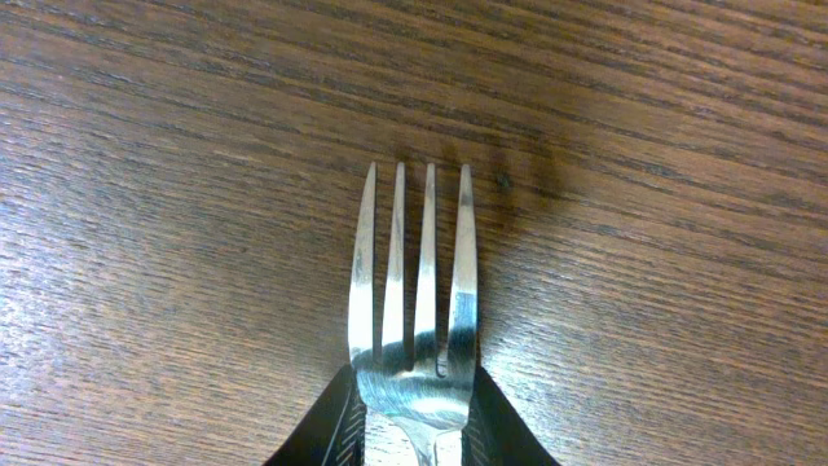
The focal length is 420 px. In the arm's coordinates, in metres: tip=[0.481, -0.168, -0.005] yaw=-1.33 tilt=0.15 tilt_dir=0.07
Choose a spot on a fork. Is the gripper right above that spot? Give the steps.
Fork: pixel (421, 396)
Where the gripper would land: (409, 385)
Error right in the picture ≈ 0.003 m
Error up in the picture ≈ -0.002 m
Picture right, in the arm's axes = (cos(yaw), sin(yaw)) = (cos(-1.33), sin(-1.33)) = (0.238, -0.971)
Picture up, in the arm's axes = (-sin(yaw), cos(yaw)) = (0.971, 0.238)
Move = error right × picture right + error up × picture up = 0.003 × (0.238, -0.971) + (-0.002) × (0.971, 0.238) = (-0.001, -0.003) m
Goal = tip + move = (0.481, -0.168) + (-0.001, -0.003) = (0.480, -0.171) m
Distance to move = √((-0.001)² + (-0.003)²) = 0.003 m
Lined up (within 0.02 m)? 0.003 < 0.02, so yes
